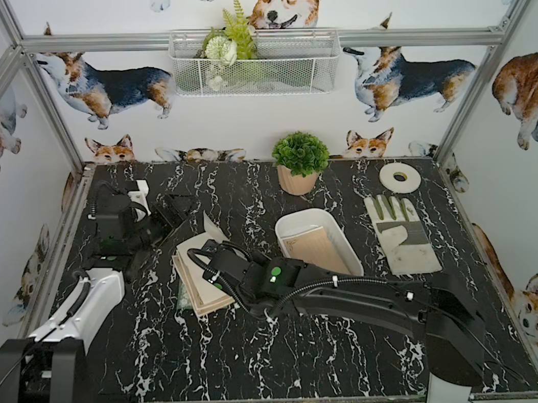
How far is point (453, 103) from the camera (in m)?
1.123
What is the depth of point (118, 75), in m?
1.035
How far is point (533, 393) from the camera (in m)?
0.812
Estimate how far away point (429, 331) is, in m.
0.447
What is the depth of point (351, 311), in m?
0.508
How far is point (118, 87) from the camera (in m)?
1.055
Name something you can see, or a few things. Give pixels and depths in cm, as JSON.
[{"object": "white tape roll", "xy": [414, 180], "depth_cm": 118.6}, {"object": "potted green plant", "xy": [300, 157], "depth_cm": 101.3}, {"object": "artificial fern and flower", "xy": [235, 41], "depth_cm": 82.9}]
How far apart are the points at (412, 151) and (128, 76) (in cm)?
91.6
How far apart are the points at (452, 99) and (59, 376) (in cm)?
116.7
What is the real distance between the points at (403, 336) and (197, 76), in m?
0.681
